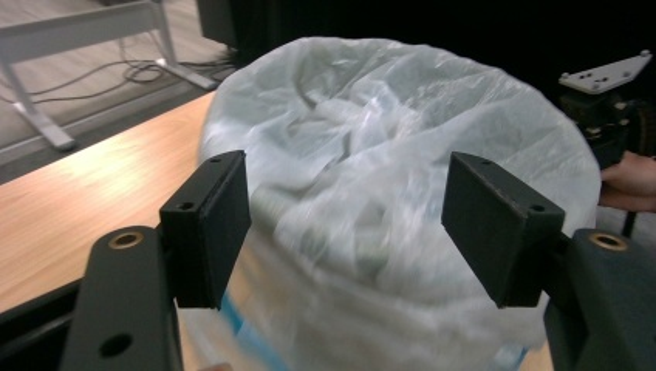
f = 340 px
less depth (the surface at (317, 65) vs the surface at (107, 331)): The surface at (107, 331).
the surface at (489, 124) depth: 7.7 in.
estimated depth of the surface at (36, 78): 72.9 in.
depth diff the surface at (187, 317) - the surface at (523, 248): 8.8 in.
